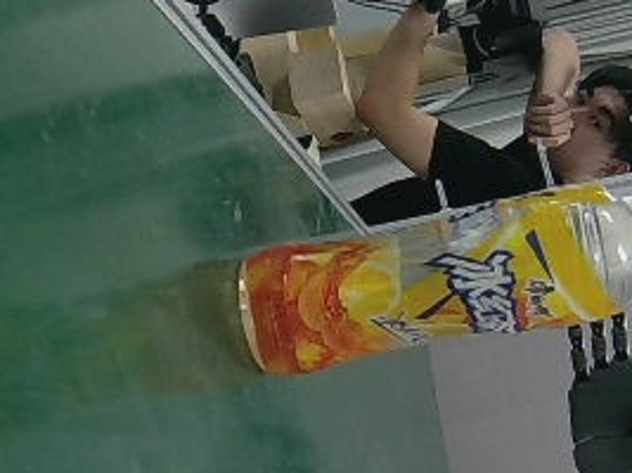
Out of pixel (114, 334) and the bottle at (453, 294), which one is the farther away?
bottle at (453, 294)
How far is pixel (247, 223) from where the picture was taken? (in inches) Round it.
22
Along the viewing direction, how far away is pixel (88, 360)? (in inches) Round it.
13
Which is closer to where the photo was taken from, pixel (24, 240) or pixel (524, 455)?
pixel (24, 240)
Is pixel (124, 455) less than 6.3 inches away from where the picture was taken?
no
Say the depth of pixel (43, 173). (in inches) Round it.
12
